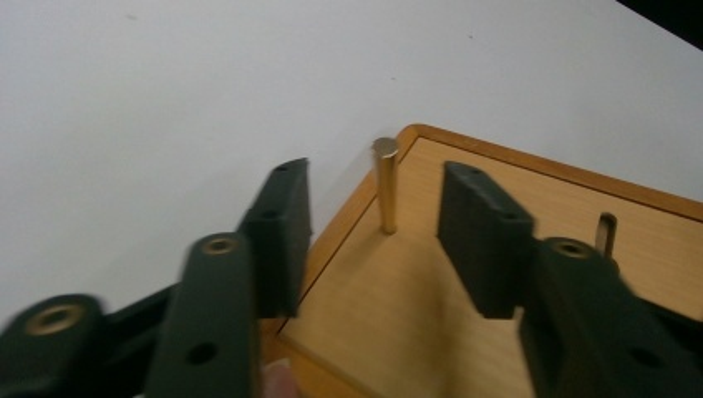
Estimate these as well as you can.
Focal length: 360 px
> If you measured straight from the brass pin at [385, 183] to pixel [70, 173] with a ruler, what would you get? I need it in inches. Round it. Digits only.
5
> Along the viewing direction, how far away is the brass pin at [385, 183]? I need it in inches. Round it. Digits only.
4
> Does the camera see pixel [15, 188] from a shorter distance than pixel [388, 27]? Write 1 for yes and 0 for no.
1
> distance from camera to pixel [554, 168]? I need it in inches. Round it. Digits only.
7
